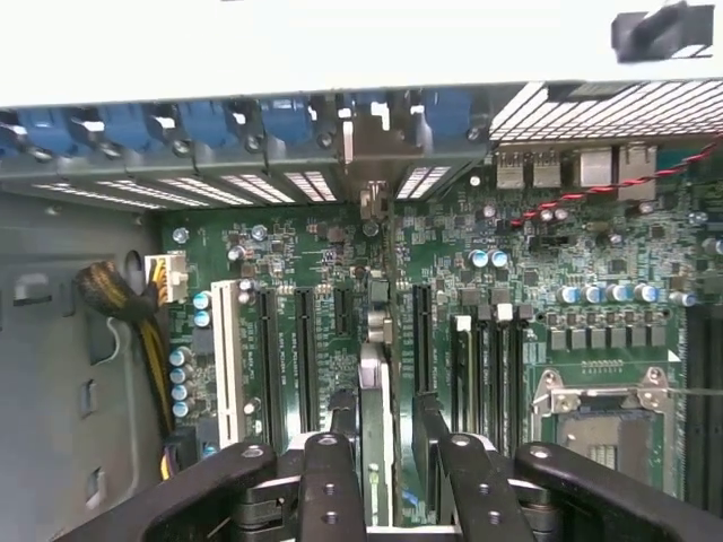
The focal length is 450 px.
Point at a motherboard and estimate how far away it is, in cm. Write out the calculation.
Location: (543, 324)
Edges: (170, 370), (694, 315)
Apparent size = √((694 - 170)² + (370 - 315)²) = 527 px
Real size ≈ 27.7 cm
Depth = focal length · real size / apparent size = 450 · 27.7 / 527 = 23.7 cm
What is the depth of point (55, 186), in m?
0.139
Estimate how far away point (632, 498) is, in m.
0.081
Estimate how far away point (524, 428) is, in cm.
23.5
